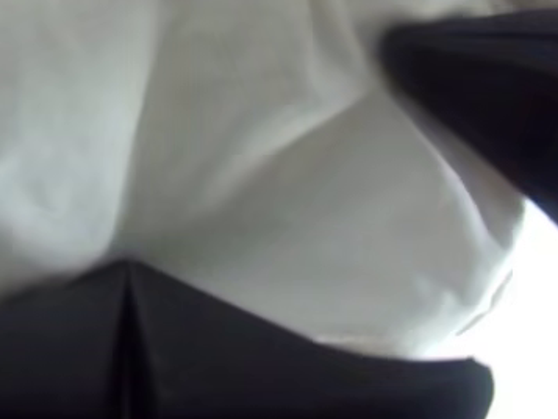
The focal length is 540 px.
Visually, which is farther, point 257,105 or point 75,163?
point 257,105

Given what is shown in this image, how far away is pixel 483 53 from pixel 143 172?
86mm

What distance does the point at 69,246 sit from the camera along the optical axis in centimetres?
9.8

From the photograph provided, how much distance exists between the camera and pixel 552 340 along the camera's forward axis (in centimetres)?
31.1

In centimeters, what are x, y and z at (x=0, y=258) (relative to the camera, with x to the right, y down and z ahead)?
(-4.9, 1.0, 8.8)

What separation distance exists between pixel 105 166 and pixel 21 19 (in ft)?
0.112

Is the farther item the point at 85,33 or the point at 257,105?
the point at 257,105

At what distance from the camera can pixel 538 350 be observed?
0.970 ft

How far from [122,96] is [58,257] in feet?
0.118

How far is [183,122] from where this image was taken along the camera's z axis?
116 millimetres

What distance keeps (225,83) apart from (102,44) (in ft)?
0.096

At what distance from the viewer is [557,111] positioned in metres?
0.112

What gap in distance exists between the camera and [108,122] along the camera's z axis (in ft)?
0.342

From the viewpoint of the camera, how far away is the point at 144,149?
11.1cm

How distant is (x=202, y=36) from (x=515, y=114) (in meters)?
0.077

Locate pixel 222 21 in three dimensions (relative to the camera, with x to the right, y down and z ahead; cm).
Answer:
(-1.2, -4.2, 11.6)

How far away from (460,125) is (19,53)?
0.350 feet

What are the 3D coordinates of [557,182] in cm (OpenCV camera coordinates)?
(6.7, -0.4, 11.6)

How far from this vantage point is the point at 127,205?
0.110 meters

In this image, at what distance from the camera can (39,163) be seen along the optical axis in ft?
0.305
